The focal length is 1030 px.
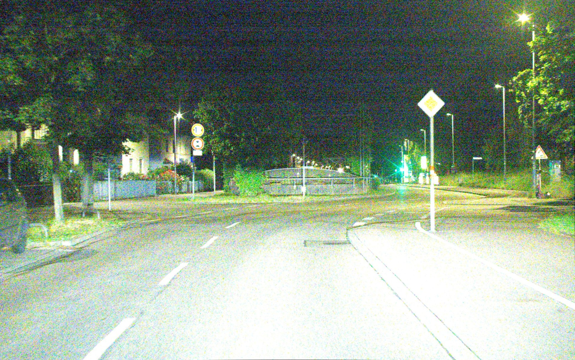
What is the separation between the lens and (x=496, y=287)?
12.1 meters

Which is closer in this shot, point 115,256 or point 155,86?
point 115,256

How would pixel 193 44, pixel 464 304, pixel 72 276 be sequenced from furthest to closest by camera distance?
pixel 193 44 → pixel 72 276 → pixel 464 304

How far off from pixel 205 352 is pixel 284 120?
42.6 meters

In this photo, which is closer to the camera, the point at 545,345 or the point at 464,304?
the point at 545,345

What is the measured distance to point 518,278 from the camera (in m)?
12.9

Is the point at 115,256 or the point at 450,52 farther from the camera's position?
the point at 450,52

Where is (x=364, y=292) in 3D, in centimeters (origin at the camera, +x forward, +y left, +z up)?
(1214, -93, -136)

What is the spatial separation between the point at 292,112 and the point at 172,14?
17360mm

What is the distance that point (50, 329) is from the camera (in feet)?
31.4

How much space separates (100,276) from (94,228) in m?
9.40

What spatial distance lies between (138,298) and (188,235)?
1042cm

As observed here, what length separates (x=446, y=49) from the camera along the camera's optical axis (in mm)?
21559

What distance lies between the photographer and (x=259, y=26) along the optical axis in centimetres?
5279

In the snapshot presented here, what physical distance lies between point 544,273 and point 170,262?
5806 mm

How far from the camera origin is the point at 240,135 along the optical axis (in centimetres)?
5168

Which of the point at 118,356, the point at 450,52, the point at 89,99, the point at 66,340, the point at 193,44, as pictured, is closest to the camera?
the point at 118,356

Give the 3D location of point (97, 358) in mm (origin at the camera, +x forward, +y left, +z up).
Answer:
(7868, 1442, -1388)

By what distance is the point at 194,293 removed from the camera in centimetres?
1185

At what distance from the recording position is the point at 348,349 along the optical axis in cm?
849

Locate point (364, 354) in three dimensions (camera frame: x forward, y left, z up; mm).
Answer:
(8179, -626, -1408)

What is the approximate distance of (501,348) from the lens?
823 cm

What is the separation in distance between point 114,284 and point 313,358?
18.3 ft
